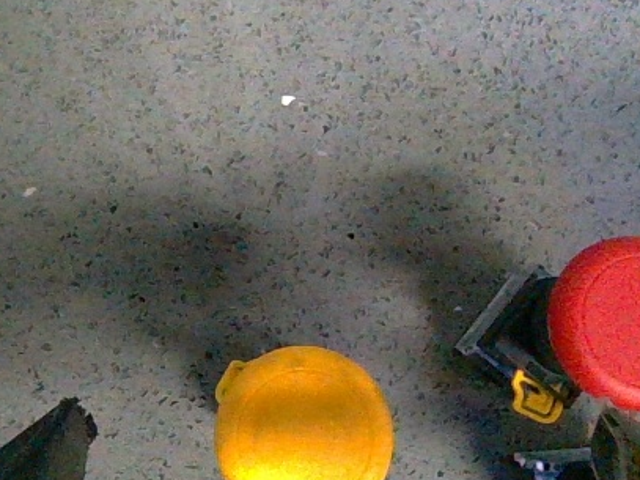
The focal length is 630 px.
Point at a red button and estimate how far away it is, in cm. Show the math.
Location: (637, 313)
Endpoints: (638, 238), (638, 409)
Apparent size = 409 - 238 = 171 px
Actual size: about 3.8 cm
Distance from the camera = focal length * actual size / apparent size = 630 * 3.8 / 171 = 14.0 cm
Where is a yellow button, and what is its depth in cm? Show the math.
Location: (305, 436)
Endpoints: (216, 437), (392, 437)
Apparent size = 392 - 216 = 176 px
Actual size: about 3.8 cm
Distance from the camera = focal length * actual size / apparent size = 630 * 3.8 / 176 = 13.6 cm
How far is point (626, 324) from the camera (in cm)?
13.4
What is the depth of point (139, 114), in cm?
22.9
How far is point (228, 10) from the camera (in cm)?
23.7
